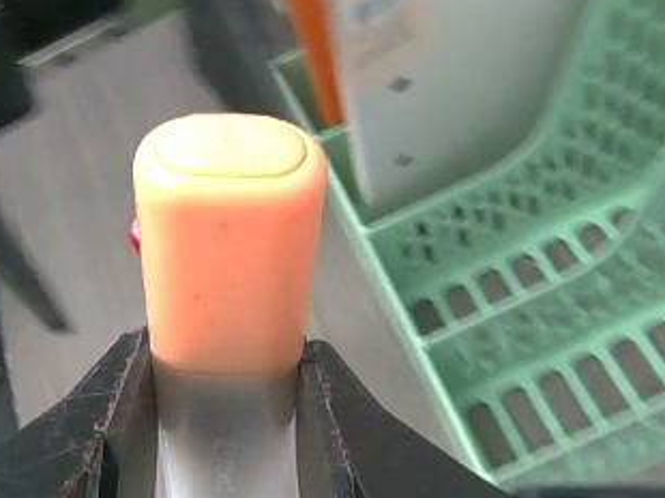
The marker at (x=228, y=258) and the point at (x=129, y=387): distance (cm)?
~2.2 centimetres
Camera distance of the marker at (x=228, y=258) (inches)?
~4.5 inches
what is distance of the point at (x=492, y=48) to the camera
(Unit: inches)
~16.7 inches
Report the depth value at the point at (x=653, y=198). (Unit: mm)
~421 millimetres
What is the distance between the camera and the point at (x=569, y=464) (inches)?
~17.1 inches
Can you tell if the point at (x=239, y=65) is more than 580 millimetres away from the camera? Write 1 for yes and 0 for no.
0
